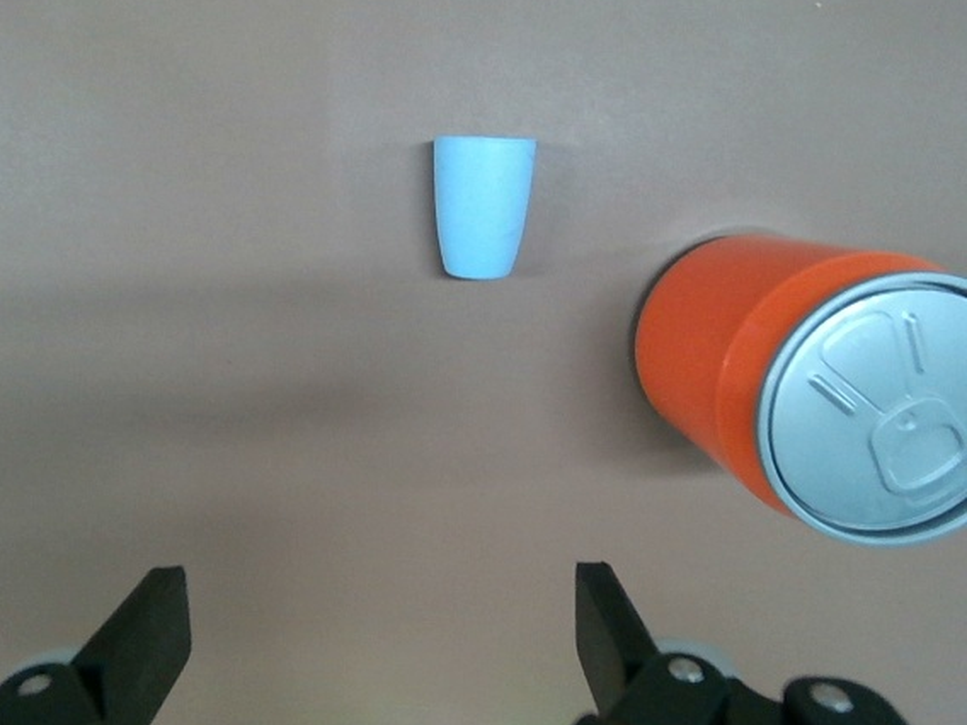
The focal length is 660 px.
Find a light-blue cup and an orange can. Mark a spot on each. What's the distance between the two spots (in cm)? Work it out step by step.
Light-blue cup: at (480, 171), depth ≈ 47.4 cm
Orange can: at (806, 361), depth ≈ 37.1 cm
Gap in the image plane ≈ 22.1 cm
Depth gap = 47.4 − 37.1 = 10.3 cm
Straight-line distance = √(gap in the image plane² + depth gap²) = √(22.1² + 10.3²) = 24.4 cm
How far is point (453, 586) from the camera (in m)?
0.623
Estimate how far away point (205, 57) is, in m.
0.520
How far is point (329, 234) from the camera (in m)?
0.552
